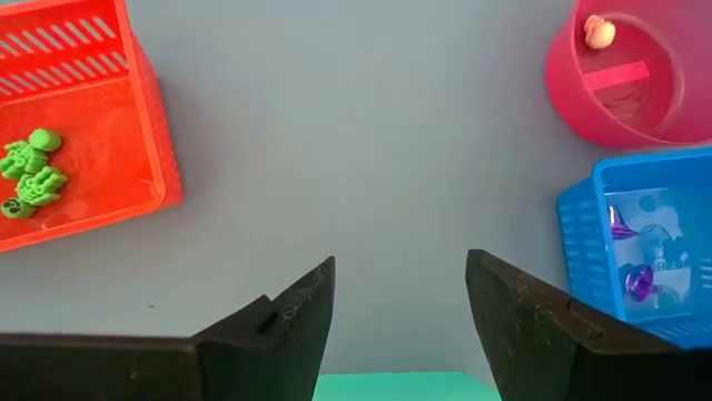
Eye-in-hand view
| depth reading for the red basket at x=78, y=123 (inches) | 8.7 |
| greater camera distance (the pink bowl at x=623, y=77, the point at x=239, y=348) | pink bowl at x=623, y=77 |
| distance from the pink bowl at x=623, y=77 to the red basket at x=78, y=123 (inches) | 14.2 |
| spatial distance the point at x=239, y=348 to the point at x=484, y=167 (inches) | 8.6 |
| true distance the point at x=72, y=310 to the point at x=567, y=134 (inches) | 13.1 |
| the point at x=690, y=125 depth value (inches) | 9.0 |
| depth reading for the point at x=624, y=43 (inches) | 9.8 |
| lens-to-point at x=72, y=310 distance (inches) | 8.4 |
